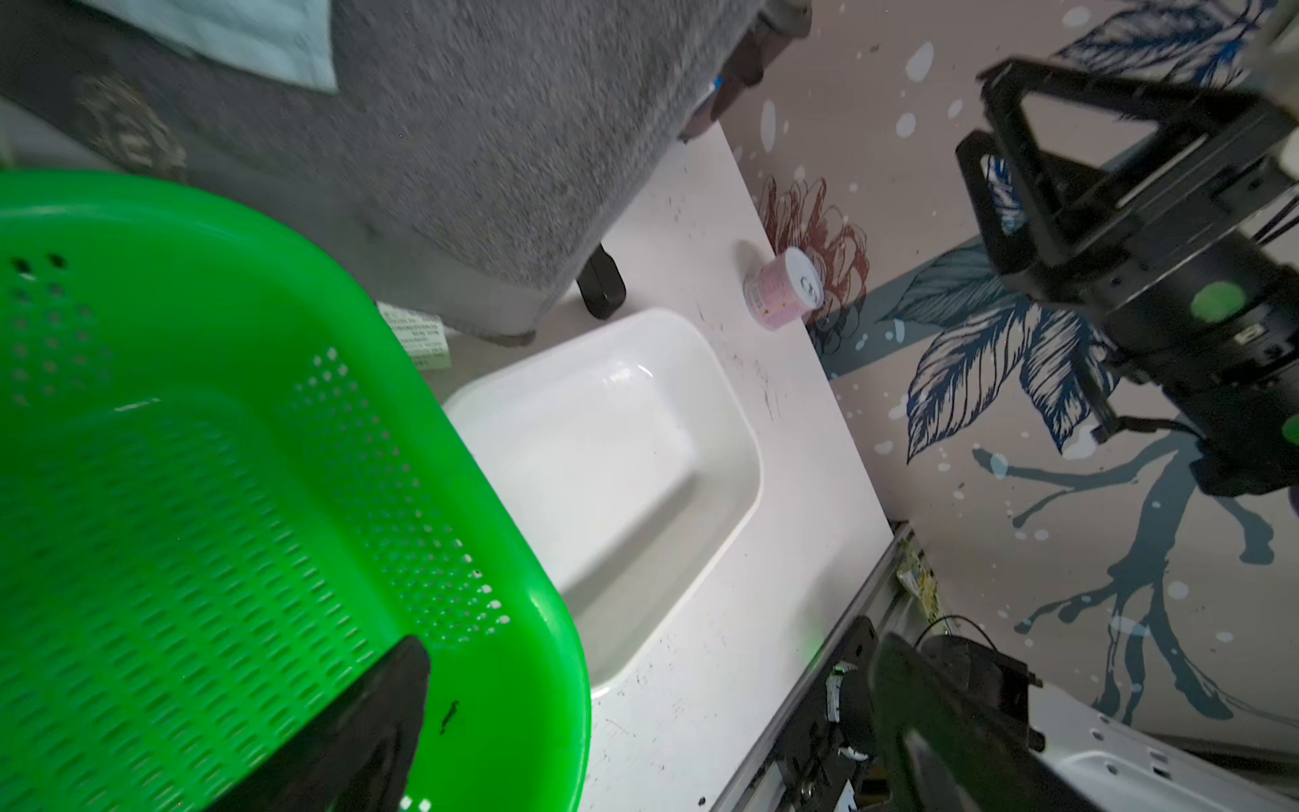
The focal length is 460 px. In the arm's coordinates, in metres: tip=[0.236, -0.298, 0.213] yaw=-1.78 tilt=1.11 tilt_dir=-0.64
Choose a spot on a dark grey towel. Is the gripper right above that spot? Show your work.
Dark grey towel: at (498, 125)
Where the gripper would land: (395, 655)
Error right in the image ≈ -0.041 m (measured in the arm's xy plane; from this camera angle, the point appears right of the landing spot)
Error up in the image ≈ 0.177 m
Image right, in the arm's axes = (cos(yaw), sin(yaw)) = (cos(-1.78), sin(-1.78)) = (-0.208, -0.978)
Image up, in the arm's axes = (-sin(yaw), cos(yaw)) = (0.978, -0.208)
Move = error right × image right + error up × image up = -0.041 × (-0.208, -0.978) + 0.177 × (0.978, -0.208) = (0.182, 0.003) m
Target = tip + move = (0.236, -0.298) + (0.182, 0.003) = (0.418, -0.295) m
Length of the move = √(0.182² + 0.003²) = 0.182 m
Lined up (within 0.02 m)? 0.182 ≥ 0.02, so no
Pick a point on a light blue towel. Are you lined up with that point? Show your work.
Light blue towel: at (268, 38)
Where the gripper would land: (395, 655)
Error right in the image ≈ -0.114 m
Error up in the image ≈ 0.177 m
Image right, in the arm's axes = (cos(yaw), sin(yaw)) = (cos(-1.78), sin(-1.78)) = (-0.208, -0.978)
Image up, in the arm's axes = (-sin(yaw), cos(yaw)) = (0.978, -0.208)
Move = error right × image right + error up × image up = -0.114 × (-0.208, -0.978) + 0.177 × (0.978, -0.208) = (0.197, 0.075) m
Target = tip + move = (0.236, -0.298) + (0.197, 0.075) = (0.433, -0.223) m
Length of the move = √(0.197² + 0.075²) = 0.211 m
Lined up (within 0.02 m)? 0.211 ≥ 0.02, so no
